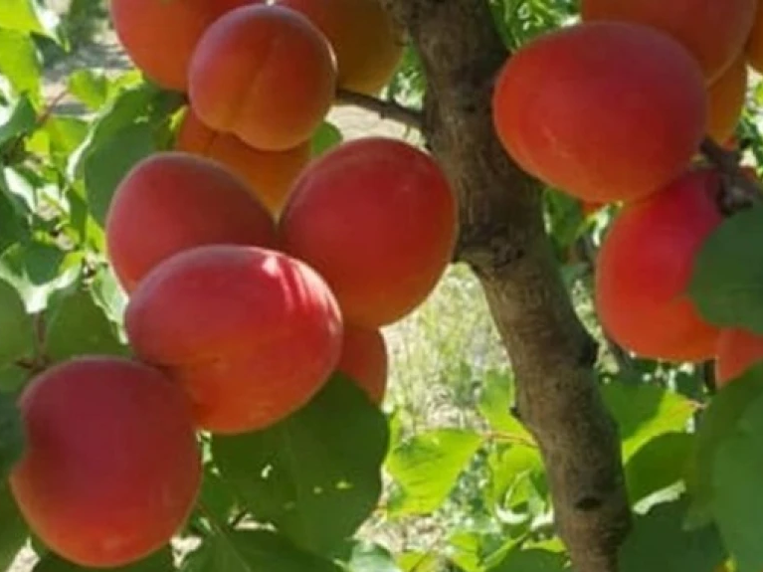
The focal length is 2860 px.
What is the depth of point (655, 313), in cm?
73.2
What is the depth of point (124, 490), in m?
0.634
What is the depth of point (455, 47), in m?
0.783
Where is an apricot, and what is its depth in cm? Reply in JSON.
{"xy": [238, 333], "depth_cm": 65.9}
